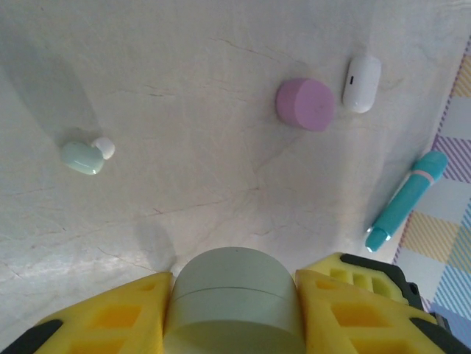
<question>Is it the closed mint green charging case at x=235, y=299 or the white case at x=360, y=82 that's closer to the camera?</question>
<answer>The closed mint green charging case</answer>
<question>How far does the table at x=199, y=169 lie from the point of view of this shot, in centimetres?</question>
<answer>21.6 centimetres</answer>
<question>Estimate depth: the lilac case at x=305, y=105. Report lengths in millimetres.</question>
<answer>237 millimetres</answer>
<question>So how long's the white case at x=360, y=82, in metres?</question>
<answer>0.059 metres</answer>
